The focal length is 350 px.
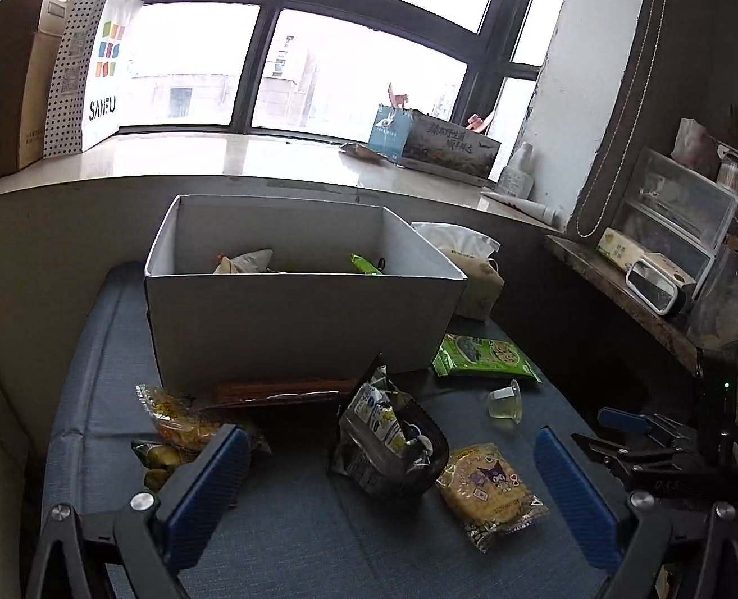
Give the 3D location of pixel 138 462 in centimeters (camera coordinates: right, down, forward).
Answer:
(-18.3, 12.0, 20.2)

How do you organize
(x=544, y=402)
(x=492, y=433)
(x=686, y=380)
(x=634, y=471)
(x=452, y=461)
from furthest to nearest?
(x=686, y=380) > (x=544, y=402) > (x=492, y=433) > (x=452, y=461) > (x=634, y=471)

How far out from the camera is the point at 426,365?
382mm

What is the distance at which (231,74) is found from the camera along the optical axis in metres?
0.779

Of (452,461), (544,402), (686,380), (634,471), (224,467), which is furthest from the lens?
(686,380)

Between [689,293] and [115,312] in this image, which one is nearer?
[115,312]

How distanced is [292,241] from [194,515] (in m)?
0.411

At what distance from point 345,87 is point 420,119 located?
0.321 meters

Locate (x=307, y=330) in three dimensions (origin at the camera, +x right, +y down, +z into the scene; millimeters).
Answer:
(-52, 26, 290)

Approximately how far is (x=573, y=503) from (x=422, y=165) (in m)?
0.895

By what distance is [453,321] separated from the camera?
1.615 feet

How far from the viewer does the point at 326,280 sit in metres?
0.270

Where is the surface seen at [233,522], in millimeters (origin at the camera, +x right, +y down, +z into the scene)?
(-98, 151, 190)

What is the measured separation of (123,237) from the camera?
41.0cm

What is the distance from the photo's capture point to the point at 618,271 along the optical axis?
667 mm

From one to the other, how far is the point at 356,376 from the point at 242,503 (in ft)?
0.578

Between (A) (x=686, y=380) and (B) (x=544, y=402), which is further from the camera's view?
(A) (x=686, y=380)

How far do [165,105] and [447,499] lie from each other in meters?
1.109

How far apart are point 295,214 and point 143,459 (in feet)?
1.108

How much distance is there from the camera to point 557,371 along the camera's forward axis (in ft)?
3.777

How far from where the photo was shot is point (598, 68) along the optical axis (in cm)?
58.3

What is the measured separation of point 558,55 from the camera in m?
0.687
